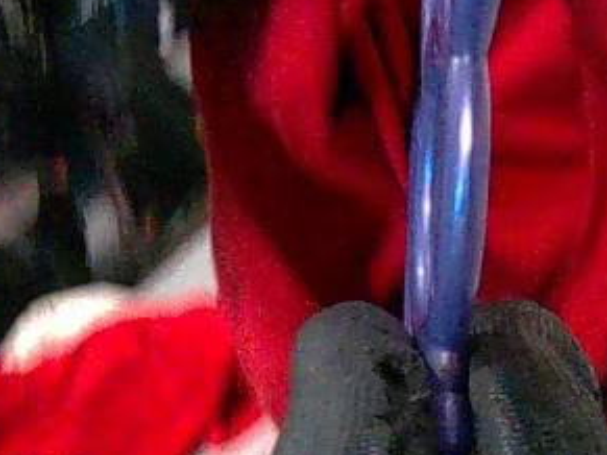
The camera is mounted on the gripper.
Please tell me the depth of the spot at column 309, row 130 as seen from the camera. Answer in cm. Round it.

Roughly 20 cm

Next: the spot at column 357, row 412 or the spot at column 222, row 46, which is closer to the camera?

The spot at column 357, row 412

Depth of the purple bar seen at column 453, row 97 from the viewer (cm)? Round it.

Roughly 9 cm

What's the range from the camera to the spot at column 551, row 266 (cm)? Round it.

Roughly 22 cm

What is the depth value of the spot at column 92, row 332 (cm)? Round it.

Roughly 52 cm

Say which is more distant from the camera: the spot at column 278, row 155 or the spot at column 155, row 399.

The spot at column 155, row 399

